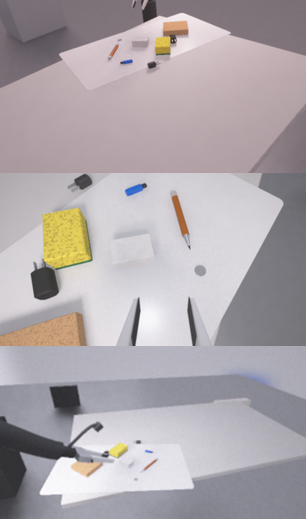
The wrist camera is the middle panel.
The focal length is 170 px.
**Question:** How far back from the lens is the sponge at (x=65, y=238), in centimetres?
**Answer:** Estimated at 29.0 cm.

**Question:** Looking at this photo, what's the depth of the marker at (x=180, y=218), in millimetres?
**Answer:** It's 337 mm away.

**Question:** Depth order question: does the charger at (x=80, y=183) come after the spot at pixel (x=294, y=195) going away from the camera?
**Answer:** No

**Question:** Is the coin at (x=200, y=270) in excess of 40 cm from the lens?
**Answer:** No

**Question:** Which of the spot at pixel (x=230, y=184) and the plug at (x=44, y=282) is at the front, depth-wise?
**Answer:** Closer: the plug at (x=44, y=282)

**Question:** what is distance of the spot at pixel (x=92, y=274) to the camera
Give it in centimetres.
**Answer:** About 30.3 cm from the camera.

